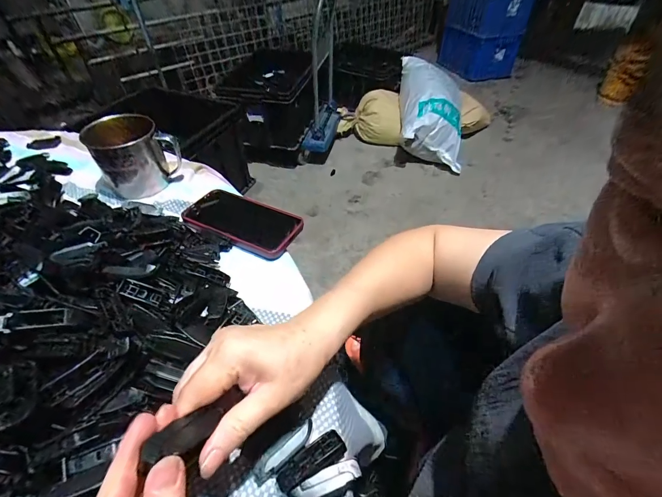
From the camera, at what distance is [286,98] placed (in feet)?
5.837

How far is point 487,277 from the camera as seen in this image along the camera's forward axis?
11.62 inches

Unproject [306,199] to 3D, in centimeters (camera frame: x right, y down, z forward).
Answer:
(-14.8, -29.7, 203.2)

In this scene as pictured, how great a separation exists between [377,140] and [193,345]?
82.03 inches

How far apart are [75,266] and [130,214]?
0.432ft

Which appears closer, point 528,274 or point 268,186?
point 528,274

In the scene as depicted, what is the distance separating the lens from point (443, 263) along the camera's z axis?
339 mm

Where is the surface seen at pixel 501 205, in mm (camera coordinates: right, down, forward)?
(906, -227, 1756)

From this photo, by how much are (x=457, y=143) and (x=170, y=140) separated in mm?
1894

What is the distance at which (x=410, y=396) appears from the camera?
481 millimetres

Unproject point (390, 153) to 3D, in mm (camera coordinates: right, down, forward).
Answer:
(398, -632, 2203)

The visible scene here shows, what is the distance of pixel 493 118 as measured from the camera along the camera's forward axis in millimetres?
2479

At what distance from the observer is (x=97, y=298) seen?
30.3 cm

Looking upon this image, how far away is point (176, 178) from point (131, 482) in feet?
1.475

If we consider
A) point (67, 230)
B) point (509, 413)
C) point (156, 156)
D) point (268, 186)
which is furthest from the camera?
point (268, 186)

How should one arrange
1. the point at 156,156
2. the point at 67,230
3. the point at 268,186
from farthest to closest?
the point at 268,186, the point at 156,156, the point at 67,230

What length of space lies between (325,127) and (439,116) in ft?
2.225

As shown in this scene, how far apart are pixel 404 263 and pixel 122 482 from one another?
10.87 inches

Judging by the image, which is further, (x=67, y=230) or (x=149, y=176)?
(x=149, y=176)

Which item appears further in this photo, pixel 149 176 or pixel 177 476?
pixel 149 176

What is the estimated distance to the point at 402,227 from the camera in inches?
66.15

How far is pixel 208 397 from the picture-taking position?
8.02 inches

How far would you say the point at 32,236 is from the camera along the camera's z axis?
370 millimetres
